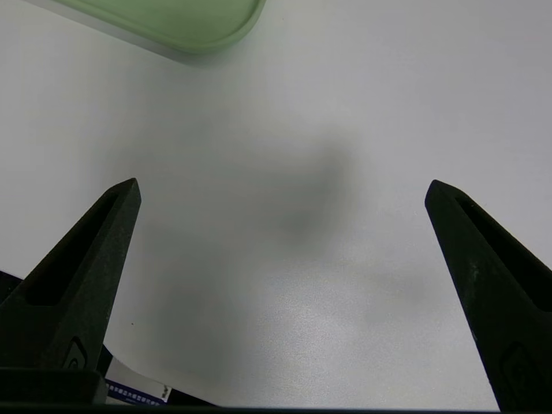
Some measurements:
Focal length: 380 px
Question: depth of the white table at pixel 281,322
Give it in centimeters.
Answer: 20.2 cm

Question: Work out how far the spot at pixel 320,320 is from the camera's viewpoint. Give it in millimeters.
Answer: 204 mm

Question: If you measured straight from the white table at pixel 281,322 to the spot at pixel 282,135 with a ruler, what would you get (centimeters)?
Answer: 10.1 cm

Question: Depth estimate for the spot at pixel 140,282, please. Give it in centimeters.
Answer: 19.6 cm

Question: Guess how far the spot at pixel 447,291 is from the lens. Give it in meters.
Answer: 0.211 m

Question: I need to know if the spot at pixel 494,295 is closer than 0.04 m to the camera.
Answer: nope

